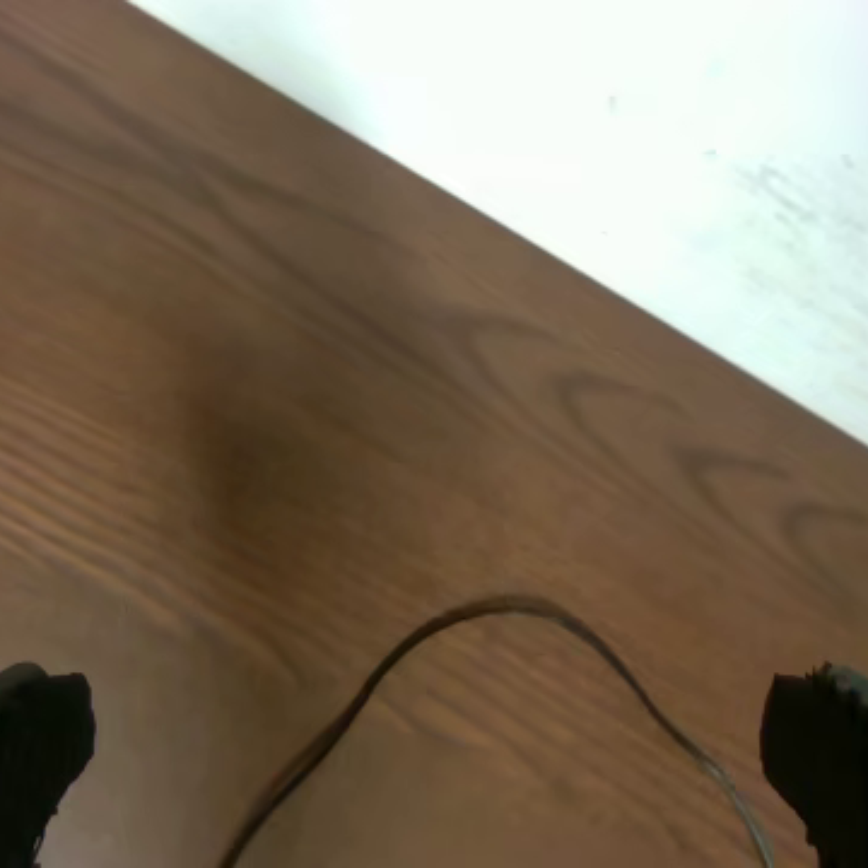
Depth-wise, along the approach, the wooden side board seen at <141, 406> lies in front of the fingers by thirty-three centimetres.
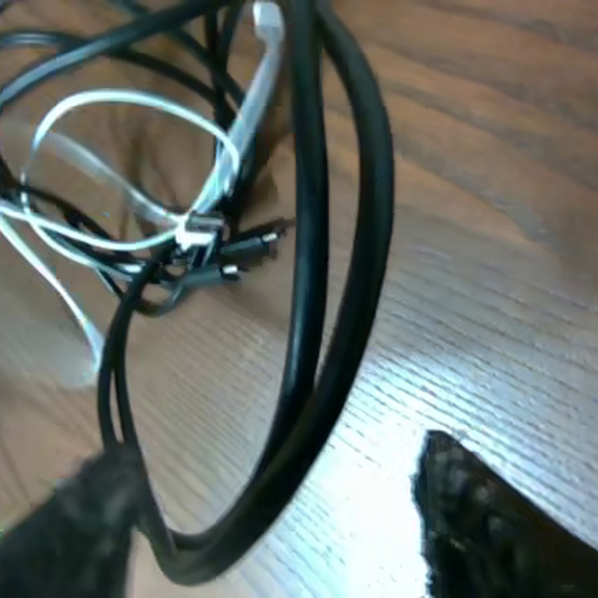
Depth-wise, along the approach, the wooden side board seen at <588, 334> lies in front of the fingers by six centimetres.
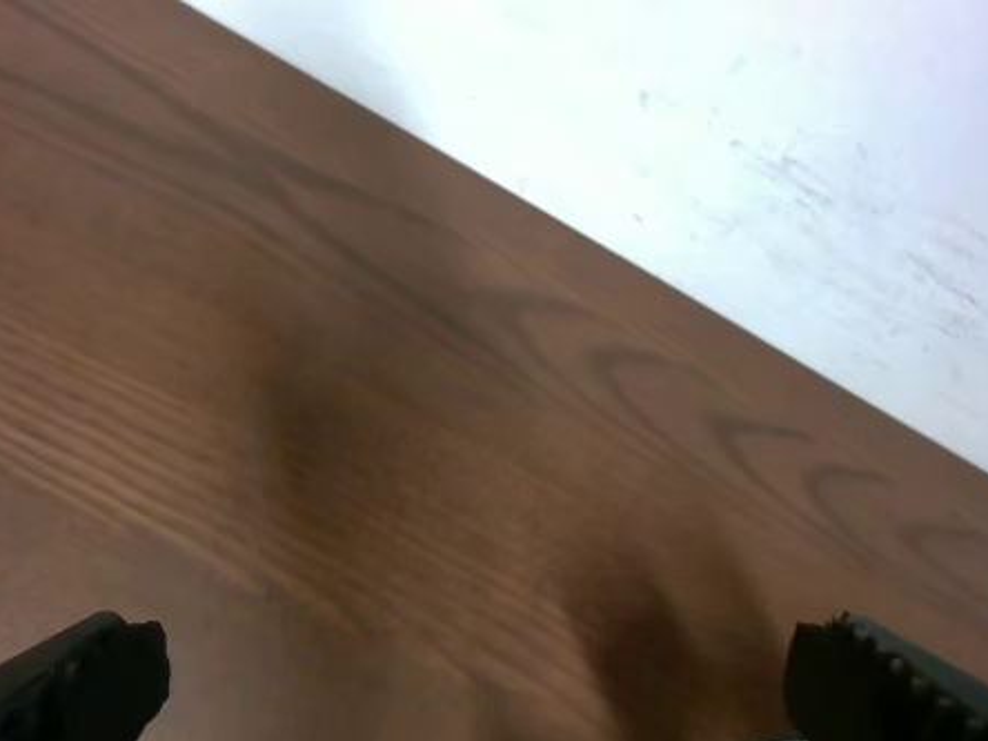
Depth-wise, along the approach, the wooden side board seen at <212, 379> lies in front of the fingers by thirty-three centimetres.
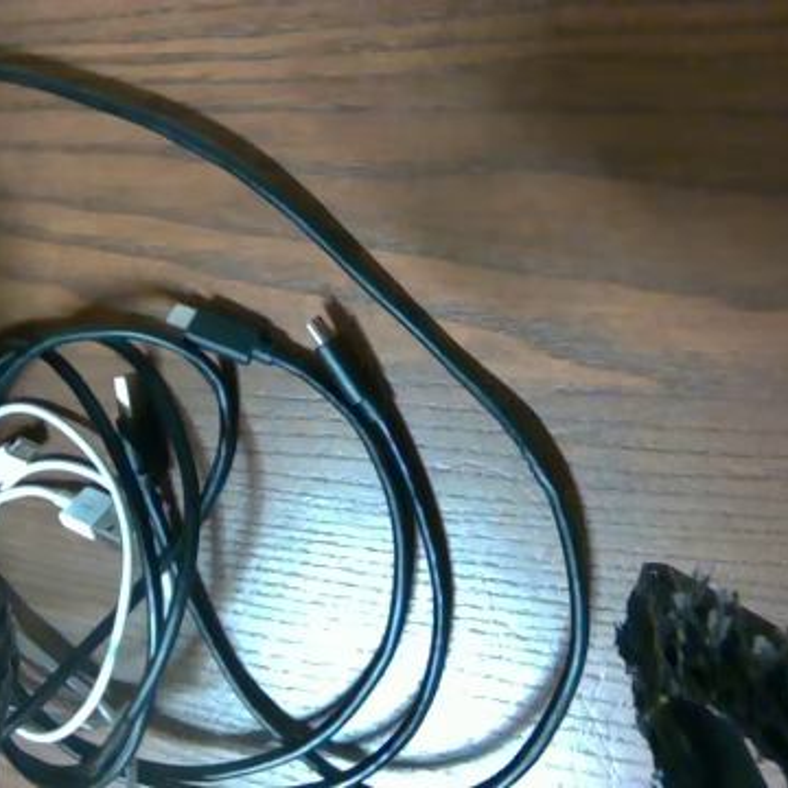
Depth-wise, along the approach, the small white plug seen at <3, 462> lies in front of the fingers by thirteen centimetres.
